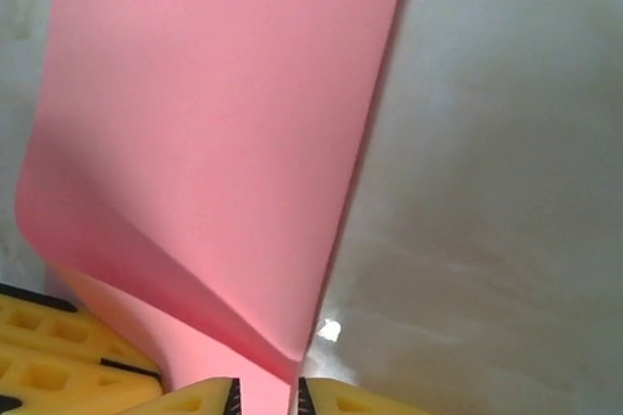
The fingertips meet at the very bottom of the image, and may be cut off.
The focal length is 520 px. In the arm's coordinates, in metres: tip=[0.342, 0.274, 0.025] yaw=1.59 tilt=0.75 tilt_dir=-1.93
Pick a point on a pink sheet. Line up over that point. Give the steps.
Pink sheet: pixel (223, 7)
Where the gripper would land: (316, 372)
Gap right in the image: about -0.022 m
Gap up in the image: about 0.070 m
Image right, in the arm's axes = (cos(yaw), sin(yaw)) = (cos(1.59), sin(1.59)) = (-0.019, 1.000)
Image up, in the arm's axes = (-sin(yaw), cos(yaw)) = (-1.000, -0.019)
Move = gap right * image right + gap up * image up = -0.022 * (-0.019, 1.000) + 0.070 * (-1.000, -0.019) = (-0.070, -0.023) m
New position = tip + move = (0.342, 0.274) + (-0.070, -0.023) = (0.272, 0.251) m
Length of the move = sqrt((-0.070)^2 + (-0.023)^2) = 0.074 m
Lined up already (within 0.02 m)? 0.074 >= 0.02, so no
